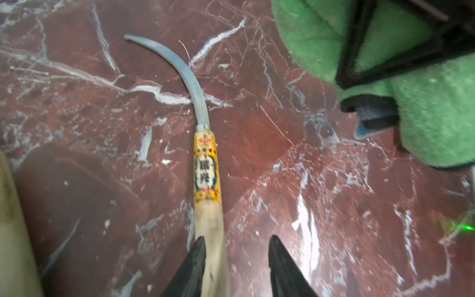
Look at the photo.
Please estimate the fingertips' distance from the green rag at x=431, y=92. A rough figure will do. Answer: Looks like 13 centimeters.
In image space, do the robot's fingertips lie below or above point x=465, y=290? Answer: In the picture, the robot's fingertips are above point x=465, y=290.
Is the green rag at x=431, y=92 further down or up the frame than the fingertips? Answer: The green rag at x=431, y=92 is further up in the frame.
